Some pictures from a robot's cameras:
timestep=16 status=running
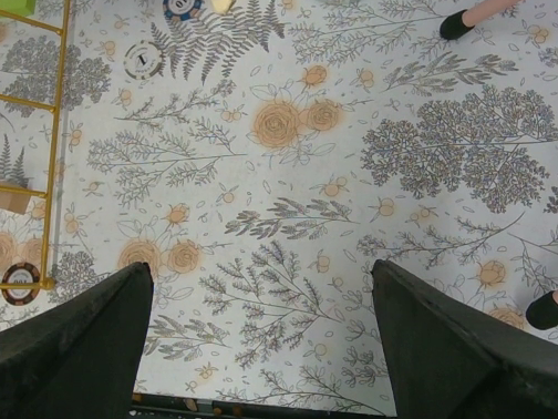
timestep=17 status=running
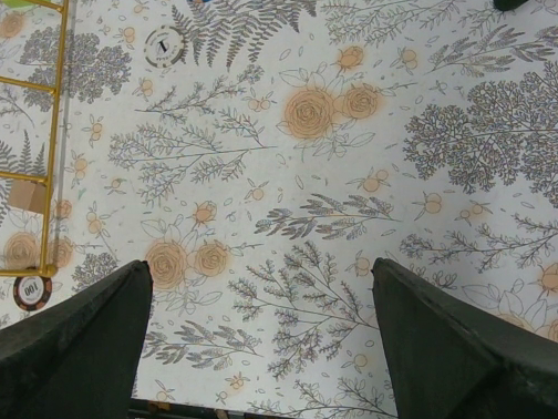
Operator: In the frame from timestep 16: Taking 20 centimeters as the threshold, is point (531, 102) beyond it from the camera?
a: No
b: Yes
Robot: b: Yes
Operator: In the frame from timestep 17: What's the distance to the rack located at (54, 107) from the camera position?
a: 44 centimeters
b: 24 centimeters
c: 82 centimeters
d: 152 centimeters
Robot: a: 44 centimeters
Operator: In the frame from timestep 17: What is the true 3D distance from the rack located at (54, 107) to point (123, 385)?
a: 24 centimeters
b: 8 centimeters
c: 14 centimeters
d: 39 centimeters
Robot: d: 39 centimeters
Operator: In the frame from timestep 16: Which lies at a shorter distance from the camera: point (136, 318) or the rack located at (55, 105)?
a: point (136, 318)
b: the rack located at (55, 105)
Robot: a: point (136, 318)
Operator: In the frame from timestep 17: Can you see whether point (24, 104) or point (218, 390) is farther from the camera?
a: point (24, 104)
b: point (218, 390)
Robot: a: point (24, 104)
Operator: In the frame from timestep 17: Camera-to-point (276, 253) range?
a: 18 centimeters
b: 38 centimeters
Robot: b: 38 centimeters
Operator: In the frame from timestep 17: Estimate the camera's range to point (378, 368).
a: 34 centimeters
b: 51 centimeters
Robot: a: 34 centimeters
